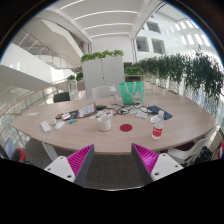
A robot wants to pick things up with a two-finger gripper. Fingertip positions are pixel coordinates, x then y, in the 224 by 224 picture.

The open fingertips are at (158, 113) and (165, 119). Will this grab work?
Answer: Yes

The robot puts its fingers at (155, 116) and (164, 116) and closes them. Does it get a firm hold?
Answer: Yes

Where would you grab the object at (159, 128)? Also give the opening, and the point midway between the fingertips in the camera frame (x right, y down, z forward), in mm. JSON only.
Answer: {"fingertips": [[155, 115], [164, 119]], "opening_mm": 60, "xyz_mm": [260, 31, 430]}

